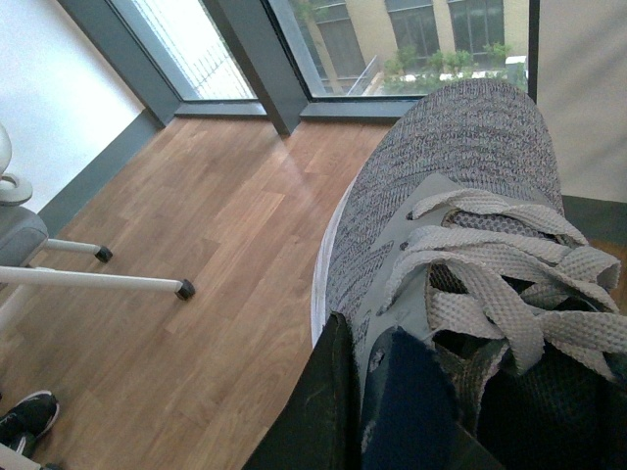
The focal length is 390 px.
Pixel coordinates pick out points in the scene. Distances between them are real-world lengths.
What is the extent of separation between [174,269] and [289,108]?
0.661 meters

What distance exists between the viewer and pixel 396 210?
119 mm

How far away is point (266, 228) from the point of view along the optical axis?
1093 millimetres

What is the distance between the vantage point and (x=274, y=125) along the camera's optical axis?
1.409 metres

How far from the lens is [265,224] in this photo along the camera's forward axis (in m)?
1.110

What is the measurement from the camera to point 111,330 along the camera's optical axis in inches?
43.07

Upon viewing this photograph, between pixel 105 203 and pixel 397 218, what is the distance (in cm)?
176.2

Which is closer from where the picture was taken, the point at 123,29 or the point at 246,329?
the point at 246,329

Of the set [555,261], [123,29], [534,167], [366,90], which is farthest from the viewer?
[123,29]

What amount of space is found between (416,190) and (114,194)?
5.805 ft

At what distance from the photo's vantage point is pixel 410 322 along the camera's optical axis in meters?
0.073

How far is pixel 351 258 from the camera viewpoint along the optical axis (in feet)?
0.388

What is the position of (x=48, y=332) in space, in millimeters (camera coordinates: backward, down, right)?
(-1202, 285, -822)

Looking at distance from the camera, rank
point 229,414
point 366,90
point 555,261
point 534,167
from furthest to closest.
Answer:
point 366,90
point 229,414
point 534,167
point 555,261

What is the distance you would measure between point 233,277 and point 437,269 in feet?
3.188

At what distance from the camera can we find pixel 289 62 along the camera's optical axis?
1.294 meters

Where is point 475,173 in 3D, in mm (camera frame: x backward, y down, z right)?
(-123, -21, 51)

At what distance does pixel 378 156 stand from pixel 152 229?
51.54 inches

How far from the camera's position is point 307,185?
114.7 cm

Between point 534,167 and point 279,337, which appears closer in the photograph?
point 534,167

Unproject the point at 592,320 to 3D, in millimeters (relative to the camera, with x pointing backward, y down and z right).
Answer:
(-73, 15, 53)

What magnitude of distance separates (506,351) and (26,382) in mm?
1378

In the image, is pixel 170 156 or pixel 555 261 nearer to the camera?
pixel 555 261
